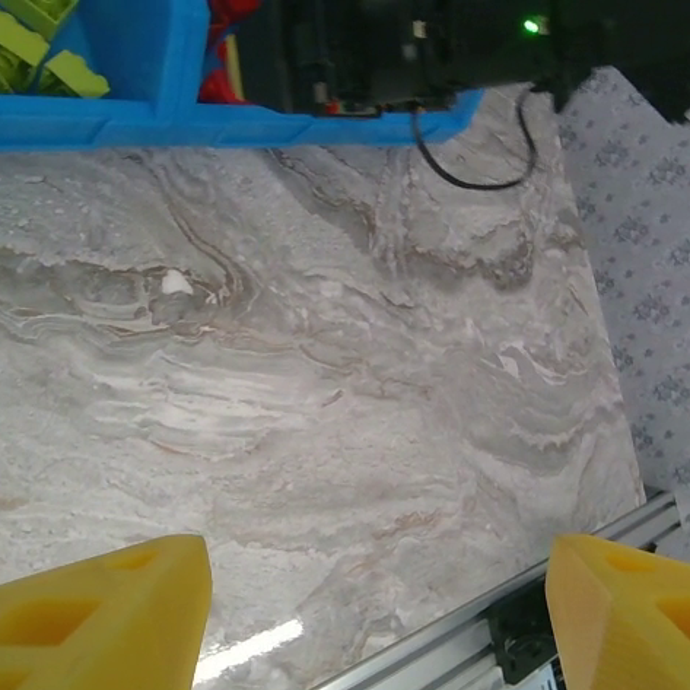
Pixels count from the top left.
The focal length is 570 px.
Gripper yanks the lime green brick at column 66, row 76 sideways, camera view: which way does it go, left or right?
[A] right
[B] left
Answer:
A
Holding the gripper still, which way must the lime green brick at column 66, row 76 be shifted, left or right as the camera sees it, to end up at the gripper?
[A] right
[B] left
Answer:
A
